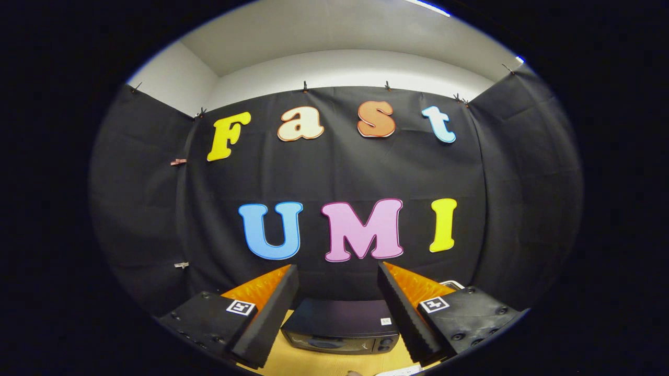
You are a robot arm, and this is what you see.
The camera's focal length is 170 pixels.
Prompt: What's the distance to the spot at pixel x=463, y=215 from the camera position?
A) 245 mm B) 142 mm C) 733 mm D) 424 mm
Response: C

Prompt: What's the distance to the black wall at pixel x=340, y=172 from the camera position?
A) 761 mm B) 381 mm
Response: A

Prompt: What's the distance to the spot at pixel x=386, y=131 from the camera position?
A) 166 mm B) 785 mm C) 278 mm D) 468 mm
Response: B

